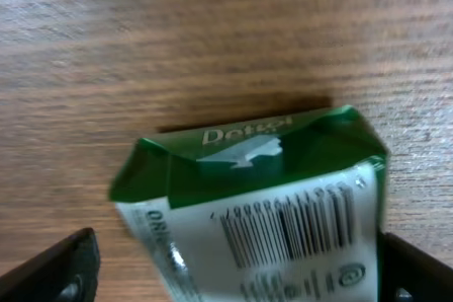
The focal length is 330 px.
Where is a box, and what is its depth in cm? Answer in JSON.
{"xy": [248, 198], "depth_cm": 6.1}
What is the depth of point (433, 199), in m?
0.10
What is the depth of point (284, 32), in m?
0.07
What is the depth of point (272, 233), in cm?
6.4
